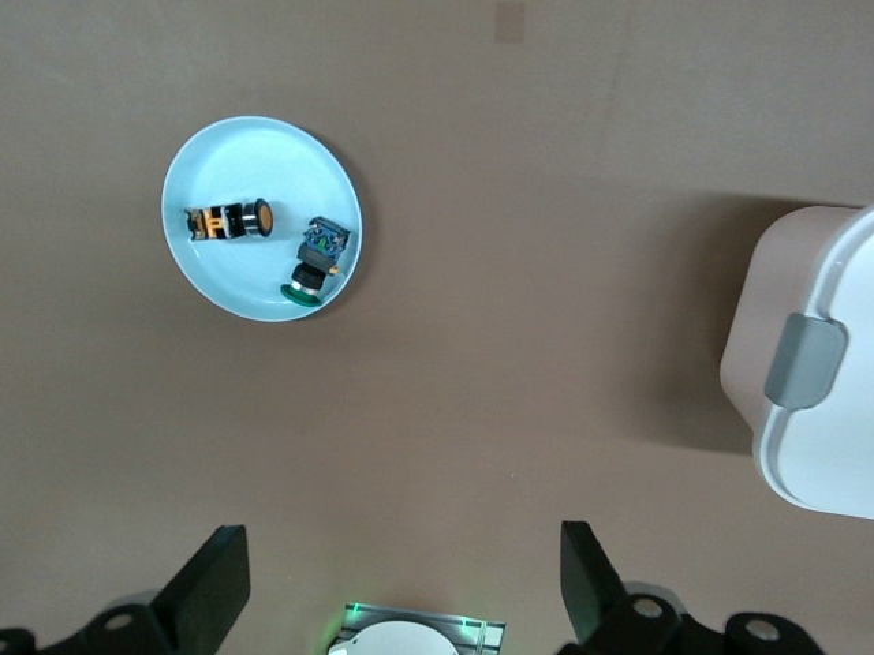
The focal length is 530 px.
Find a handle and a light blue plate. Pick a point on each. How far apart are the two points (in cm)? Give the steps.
Handle: pixel (820, 397), depth ≈ 36.1 cm
Light blue plate: pixel (246, 161), depth ≈ 47.9 cm
Difference across the image ≈ 48.2 cm
Depth difference = 47.9 − 36.1 = 11.8 cm
Distance = √(difference across the image² + depth difference²) = √(48.2² + 11.8²) = 49.6 cm
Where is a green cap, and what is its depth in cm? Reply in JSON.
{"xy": [316, 259], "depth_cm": 47.8}
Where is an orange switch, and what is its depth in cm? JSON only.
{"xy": [228, 220], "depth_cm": 46.1}
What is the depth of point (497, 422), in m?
0.552
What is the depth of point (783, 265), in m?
0.399
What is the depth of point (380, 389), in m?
0.548
